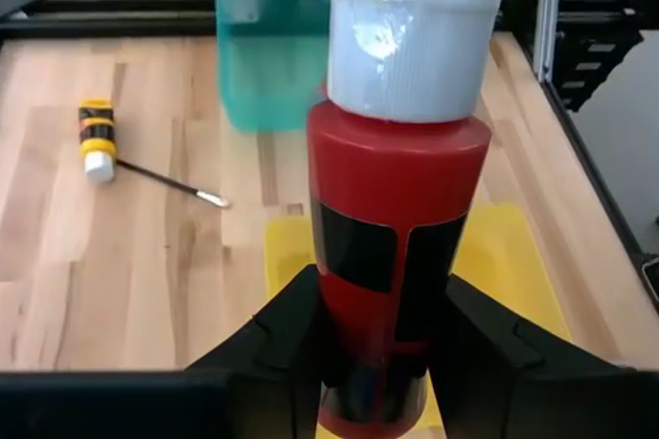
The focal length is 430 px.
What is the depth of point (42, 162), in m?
0.468
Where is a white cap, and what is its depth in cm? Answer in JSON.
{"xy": [414, 12], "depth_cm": 5.9}
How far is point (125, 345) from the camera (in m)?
0.383
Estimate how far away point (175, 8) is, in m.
0.600
